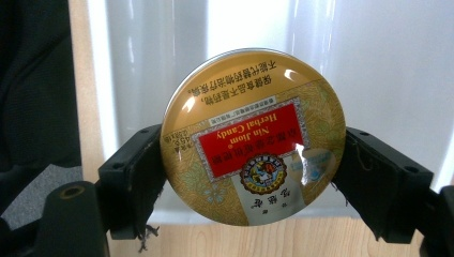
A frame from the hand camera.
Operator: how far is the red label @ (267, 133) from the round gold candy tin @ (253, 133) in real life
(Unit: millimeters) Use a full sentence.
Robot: The red label @ (267, 133) lies at a distance from the round gold candy tin @ (253, 133) of about 5 millimeters.
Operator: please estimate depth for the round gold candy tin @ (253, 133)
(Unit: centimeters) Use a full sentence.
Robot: Measured from the camera, the round gold candy tin @ (253, 133) is 7.9 centimeters away.
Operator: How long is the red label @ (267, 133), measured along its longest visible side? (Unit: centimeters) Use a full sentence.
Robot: Tip to tip, the red label @ (267, 133) measures about 3.4 centimeters.
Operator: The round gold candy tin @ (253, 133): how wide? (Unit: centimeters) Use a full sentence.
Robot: The round gold candy tin @ (253, 133) has a width of 6.5 centimeters.
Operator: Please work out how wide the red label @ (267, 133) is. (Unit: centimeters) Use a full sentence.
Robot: A grasp on the red label @ (267, 133) requires a jaw opening of about 1.3 centimeters.
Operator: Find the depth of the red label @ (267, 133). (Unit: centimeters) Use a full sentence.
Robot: From where the picture was taken, the red label @ (267, 133) is about 7.9 centimeters away.
